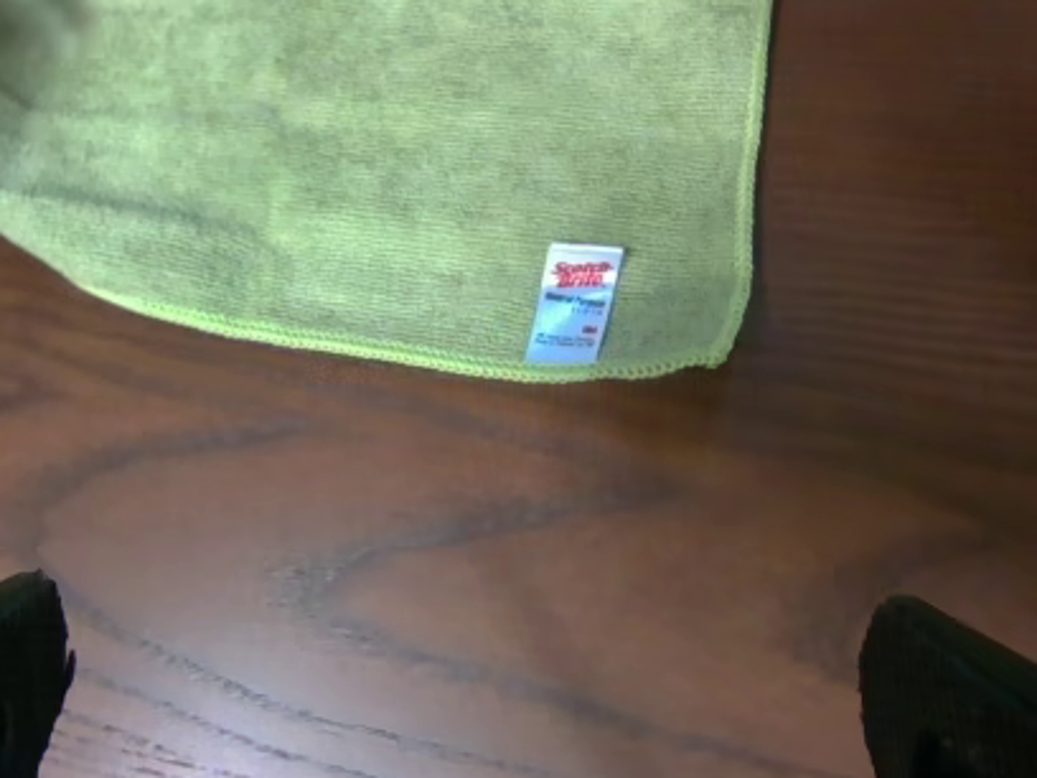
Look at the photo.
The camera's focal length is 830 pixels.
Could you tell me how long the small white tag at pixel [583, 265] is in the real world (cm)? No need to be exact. 4cm
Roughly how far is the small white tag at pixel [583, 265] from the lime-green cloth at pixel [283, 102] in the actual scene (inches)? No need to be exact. 4in
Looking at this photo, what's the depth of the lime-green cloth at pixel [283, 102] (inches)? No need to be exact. 11in
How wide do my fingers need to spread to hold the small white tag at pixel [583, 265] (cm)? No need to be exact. 2cm
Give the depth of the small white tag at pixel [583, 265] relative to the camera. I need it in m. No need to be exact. 0.24m
